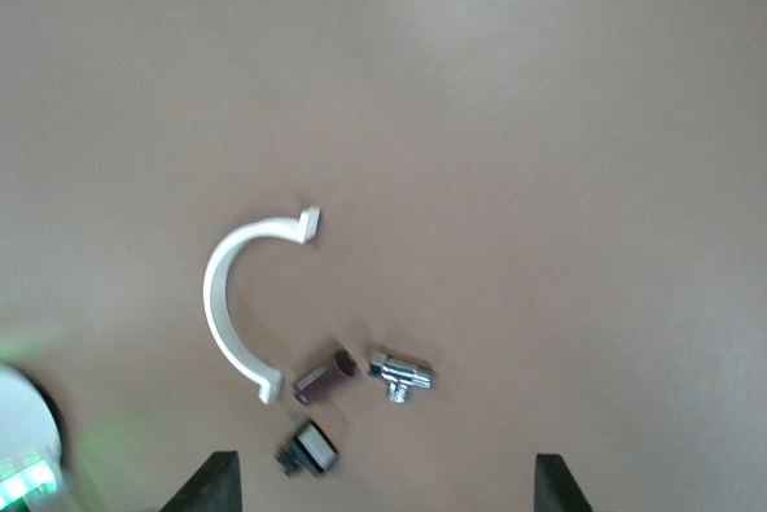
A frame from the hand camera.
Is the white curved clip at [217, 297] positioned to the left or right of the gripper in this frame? Left
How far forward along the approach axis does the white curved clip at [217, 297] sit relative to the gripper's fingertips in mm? 340 mm
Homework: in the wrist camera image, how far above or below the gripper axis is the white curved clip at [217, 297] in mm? Up by 27 mm
